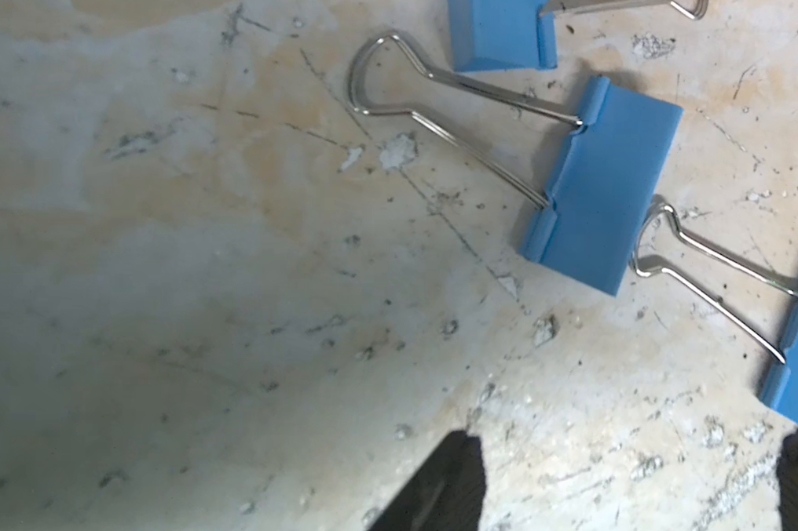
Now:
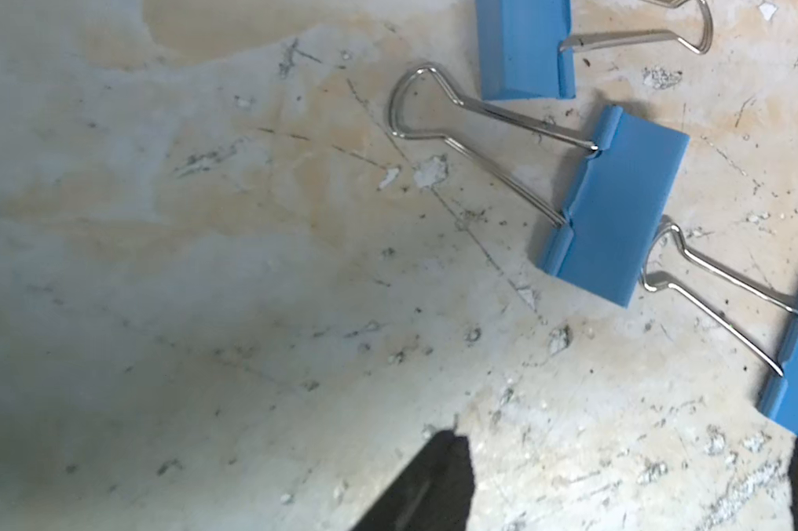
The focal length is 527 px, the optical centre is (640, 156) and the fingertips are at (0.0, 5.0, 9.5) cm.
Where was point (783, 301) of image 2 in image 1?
[785, 284]
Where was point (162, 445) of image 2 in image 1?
[103, 455]
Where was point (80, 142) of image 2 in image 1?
out of view
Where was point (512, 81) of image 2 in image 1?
[484, 49]
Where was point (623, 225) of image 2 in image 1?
[612, 207]
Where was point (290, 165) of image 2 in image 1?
[237, 145]
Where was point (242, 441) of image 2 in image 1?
[194, 448]
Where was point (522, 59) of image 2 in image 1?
[496, 25]
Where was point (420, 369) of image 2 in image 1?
[391, 366]
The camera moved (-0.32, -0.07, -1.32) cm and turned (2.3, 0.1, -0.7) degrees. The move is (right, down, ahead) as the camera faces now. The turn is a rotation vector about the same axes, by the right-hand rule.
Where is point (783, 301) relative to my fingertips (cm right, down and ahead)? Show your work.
Match in image 1: (785, 284)
Lens distortion: small
Corrected for the turn = (785, 284) rotated by (-2.3, -0.1, 0.7) degrees = (784, 308)
Shift in y = 308 - 301 = 7 px, too small to triangulate
Depth ~ 18.4 cm
Right of the camera ~ 5.0 cm
Down from the camera ~ 4.8 cm
Offset = (right, down, depth) - fingertips = (5.0, 4.8, 18.4) - (0.0, 5.0, 9.5) = (5.0, -0.2, 8.9) cm
Would the fingertips close on that exact spot? no
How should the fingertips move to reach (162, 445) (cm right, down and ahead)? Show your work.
Match in image 1: (103, 455)
Lens distortion: small
Corrected for the turn = (103, 455) rotated by (-2.3, -0.1, 0.7) degrees = (84, 477)
Shift in x = 84 - 162 = -78 px
Pixels from centre = 84 - 640 = -556 px
Depth = (focal length * move right - pixels from centre * move ahead) / shift = (527 * (-0.32) - (-556) * (-1.32)) / (-78) = (-168.64 - 733.92) / (-78) = -902.56 / (-78) = 11.6 cm
Right of the camera ~ -10.6 cm
Down from the camera ~ 6.0 cm
Offset = (right, down, depth) - fingertips = (-10.6, 6.0, 11.6) - (0.0, 5.0, 9.5) = (-10.6, 1.0, 2.1) cm
Would the fingertips close on that exact spot? no
